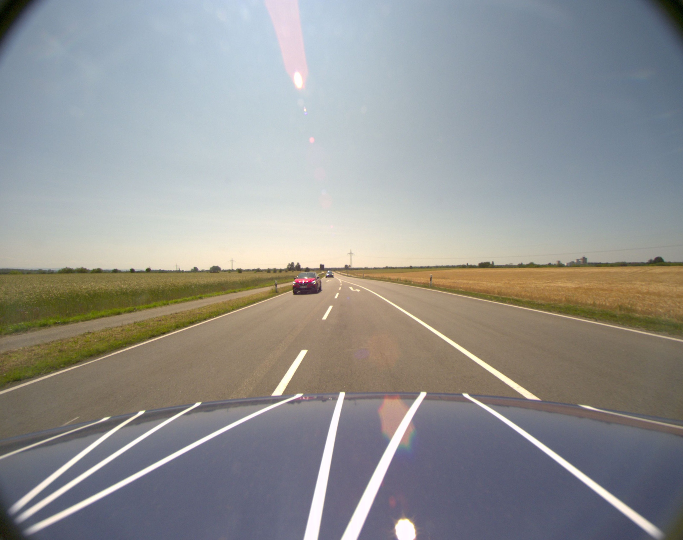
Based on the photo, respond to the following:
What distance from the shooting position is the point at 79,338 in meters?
7.19

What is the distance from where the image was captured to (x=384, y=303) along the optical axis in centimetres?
1163

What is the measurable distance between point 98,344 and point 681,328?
19.0 meters

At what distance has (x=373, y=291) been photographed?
57.8 feet

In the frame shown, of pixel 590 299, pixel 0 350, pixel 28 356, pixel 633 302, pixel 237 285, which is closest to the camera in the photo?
pixel 28 356

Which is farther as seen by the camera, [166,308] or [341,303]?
[166,308]

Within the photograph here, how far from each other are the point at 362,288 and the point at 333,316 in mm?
11741

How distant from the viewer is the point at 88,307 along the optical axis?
1107cm

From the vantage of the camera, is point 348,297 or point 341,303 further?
point 348,297

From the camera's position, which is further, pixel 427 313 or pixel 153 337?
pixel 427 313

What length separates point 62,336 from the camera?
24.9ft

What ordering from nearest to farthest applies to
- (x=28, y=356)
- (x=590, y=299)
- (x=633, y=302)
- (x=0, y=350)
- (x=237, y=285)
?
(x=28, y=356) → (x=0, y=350) → (x=633, y=302) → (x=590, y=299) → (x=237, y=285)

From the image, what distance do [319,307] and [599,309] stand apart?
1558 cm

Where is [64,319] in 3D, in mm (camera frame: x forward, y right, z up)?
(10118, -11739, -1952)

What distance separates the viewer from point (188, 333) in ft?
23.9

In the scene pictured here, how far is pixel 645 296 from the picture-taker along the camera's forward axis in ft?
50.1

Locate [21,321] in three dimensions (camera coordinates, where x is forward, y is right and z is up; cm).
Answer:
(879, -1179, -178)

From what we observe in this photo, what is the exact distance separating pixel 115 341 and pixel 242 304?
20.7 feet

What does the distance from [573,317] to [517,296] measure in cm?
1389

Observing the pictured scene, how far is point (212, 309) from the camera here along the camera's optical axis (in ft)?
37.6

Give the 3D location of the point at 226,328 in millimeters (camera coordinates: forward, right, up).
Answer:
(7694, -3734, -1782)

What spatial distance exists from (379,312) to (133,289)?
14.4 metres

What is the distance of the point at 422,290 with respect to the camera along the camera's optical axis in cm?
1701
